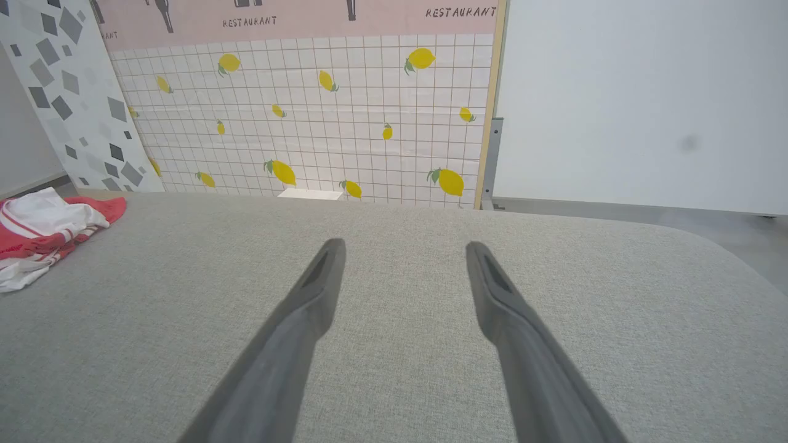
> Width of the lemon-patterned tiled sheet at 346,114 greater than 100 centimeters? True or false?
false
